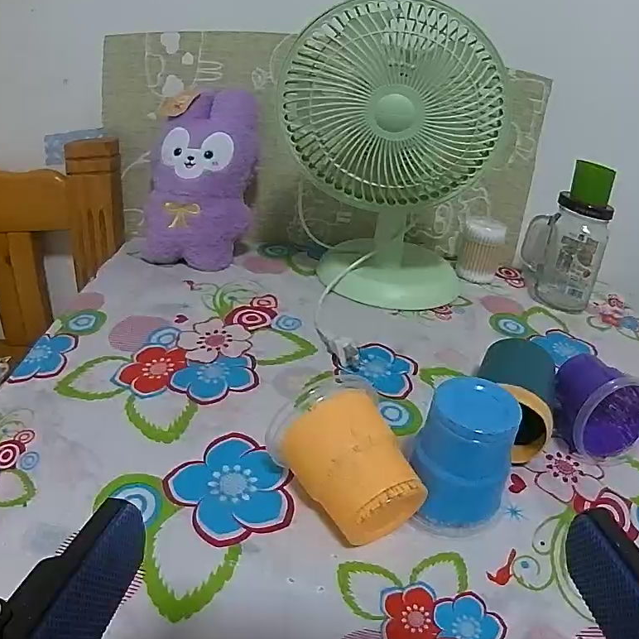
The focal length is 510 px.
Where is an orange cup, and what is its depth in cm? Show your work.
Location: (348, 468)
Edges: (307, 495), (389, 426)
Size in pixels = √((389 − 307)² + (495 − 426)²) = 107 px
True size ≈ 6.2 cm
Distance = focal length × true size ÷ size in pixels = 510 × 6.2 ÷ 107 = 29.6 cm
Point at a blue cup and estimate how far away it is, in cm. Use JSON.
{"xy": [467, 452], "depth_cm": 27.5}
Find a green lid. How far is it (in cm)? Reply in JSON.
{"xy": [592, 184], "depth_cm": 53.7}
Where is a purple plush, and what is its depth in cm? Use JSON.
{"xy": [198, 185], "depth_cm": 54.6}
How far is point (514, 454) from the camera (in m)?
0.36
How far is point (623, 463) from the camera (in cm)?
37.1
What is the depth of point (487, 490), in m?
0.29
